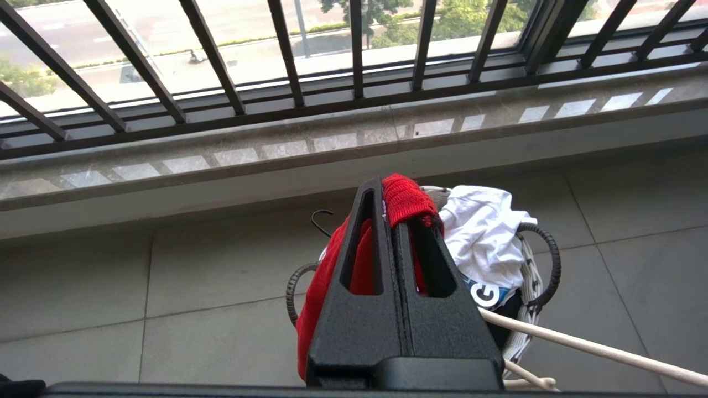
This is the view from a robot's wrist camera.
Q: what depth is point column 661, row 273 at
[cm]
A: 92.0 cm.
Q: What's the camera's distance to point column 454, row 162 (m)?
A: 0.936 m.
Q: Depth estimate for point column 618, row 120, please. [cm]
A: 84.1 cm.
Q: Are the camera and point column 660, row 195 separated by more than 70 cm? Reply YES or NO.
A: YES.
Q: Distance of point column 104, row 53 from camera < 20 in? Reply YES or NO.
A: NO.
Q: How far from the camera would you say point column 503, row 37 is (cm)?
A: 78.9 cm.
